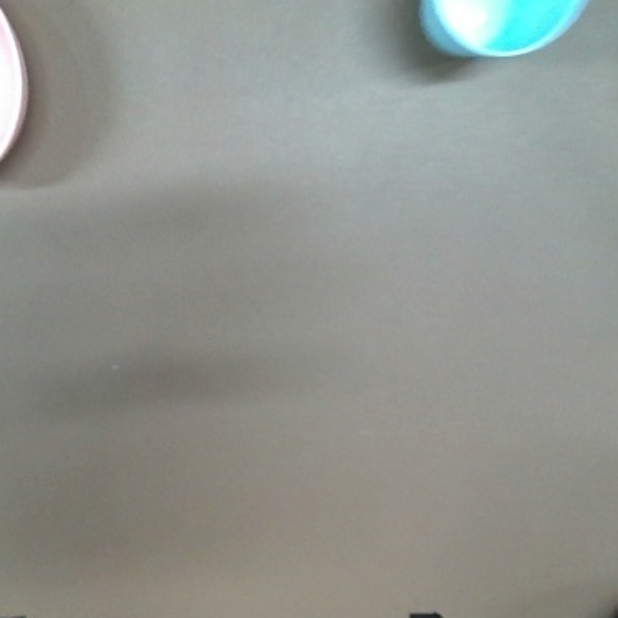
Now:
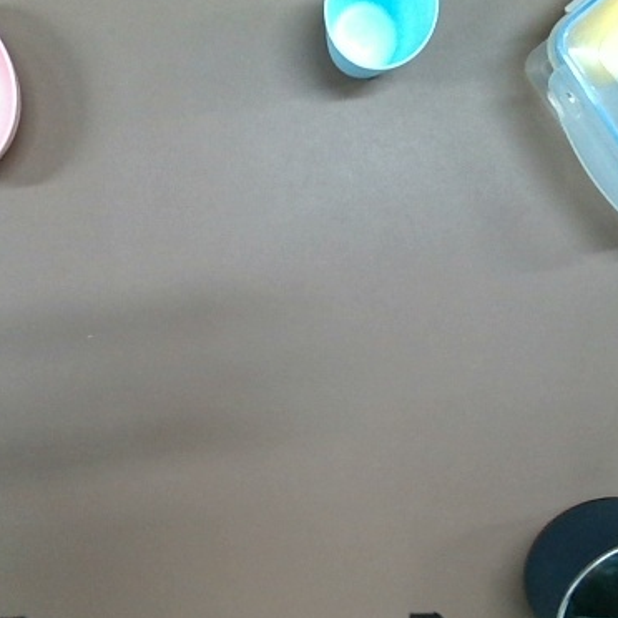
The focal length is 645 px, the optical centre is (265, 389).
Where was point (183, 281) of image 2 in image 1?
[227, 305]
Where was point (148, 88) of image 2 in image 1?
[187, 66]
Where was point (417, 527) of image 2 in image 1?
[489, 585]
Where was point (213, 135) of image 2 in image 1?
[268, 127]
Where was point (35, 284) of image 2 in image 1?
[49, 306]
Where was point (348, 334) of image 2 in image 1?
[423, 371]
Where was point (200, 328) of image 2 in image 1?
[246, 360]
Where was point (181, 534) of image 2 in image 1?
[219, 585]
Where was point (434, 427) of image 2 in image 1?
[518, 478]
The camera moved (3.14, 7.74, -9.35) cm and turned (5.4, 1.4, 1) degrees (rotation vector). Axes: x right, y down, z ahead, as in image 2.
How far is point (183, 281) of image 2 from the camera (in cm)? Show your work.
In image 1: (227, 305)
Lens distortion: small
With the camera's turn undone = (227, 305) rotated by (-5.4, -1.4, -1) degrees = (211, 367)
Disparity in y = 367 - 281 = 86 px
Pixels from centre = 367 - 389 = -22 px
Depth = (focal length * move down - pixels from centre * move ahead) / disparity = (645 * 7.74 - (-22) * (-9.35)) / 86 = (4992.3 - 205.7) / 86 = 4786.6 / 86 = 55.7 cm
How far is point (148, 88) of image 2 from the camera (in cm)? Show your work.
In image 1: (187, 66)
Lens distortion: small
With the camera's turn undone = (187, 66) rotated by (-5.4, -1.4, -1) degrees = (170, 139)
Disparity in y = 139 - 88 = 51 px
Pixels from centre = 139 - 389 = -250 px
Depth = (focal length * move down - pixels from centre * move ahead) / disparity = (645 * 7.74 - (-250) * (-9.35)) / 51 = (4992.3 - 2337.5) / 51 = 2654.8 / 51 = 52.1 cm
